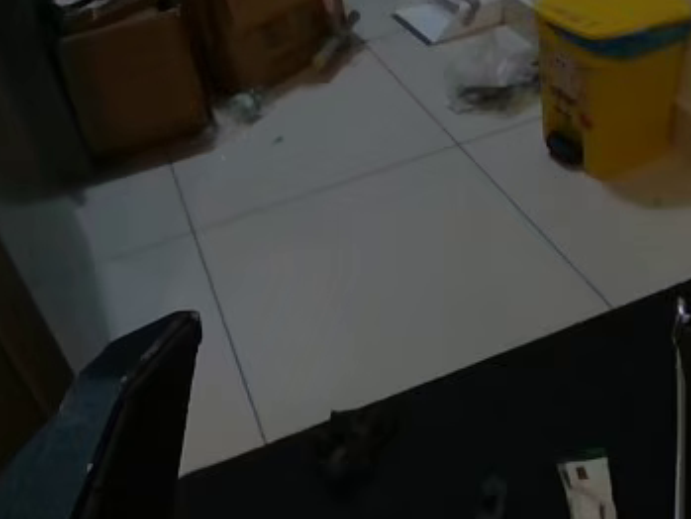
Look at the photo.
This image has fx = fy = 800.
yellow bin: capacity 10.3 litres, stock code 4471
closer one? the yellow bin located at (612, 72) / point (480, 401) Point (480, 401).
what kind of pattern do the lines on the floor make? a grid of tiles
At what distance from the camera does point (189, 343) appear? About 12 cm.
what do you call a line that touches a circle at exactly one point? it's called a tangent.
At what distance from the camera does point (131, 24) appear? About 149 cm.
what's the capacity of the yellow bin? 10.3 litres
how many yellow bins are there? just one
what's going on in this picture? it's a dim view of a pale tiled floor with cardboard boxes, a clear plastic bag and a yellow bin at the back, and a dark surface in front.
